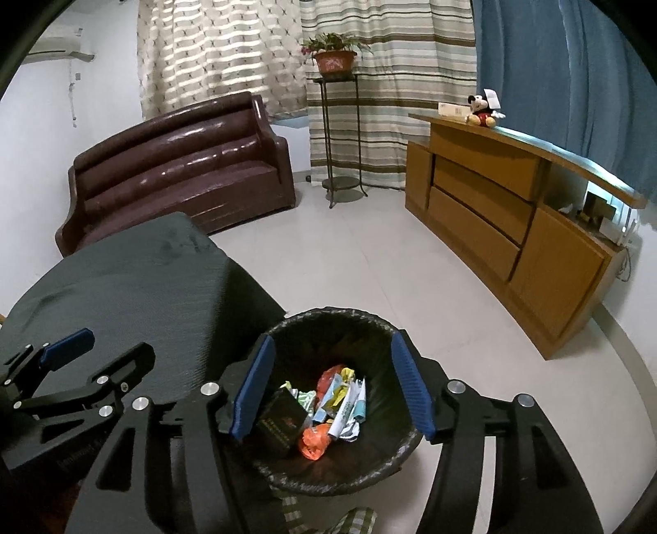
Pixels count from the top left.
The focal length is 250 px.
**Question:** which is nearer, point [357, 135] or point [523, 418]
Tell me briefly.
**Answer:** Point [523, 418], it seems.

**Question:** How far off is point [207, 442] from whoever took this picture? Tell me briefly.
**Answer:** I'd say 2.0in.

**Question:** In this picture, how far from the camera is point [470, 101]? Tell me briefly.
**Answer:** About 34.0in from the camera.

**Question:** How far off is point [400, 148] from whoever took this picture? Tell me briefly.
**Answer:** The camera is 66.8in from point [400, 148].

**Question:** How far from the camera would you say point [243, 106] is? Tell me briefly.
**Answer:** The camera is 64.7in from point [243, 106].

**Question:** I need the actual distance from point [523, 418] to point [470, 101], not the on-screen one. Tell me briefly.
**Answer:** Roughly 53.3in.

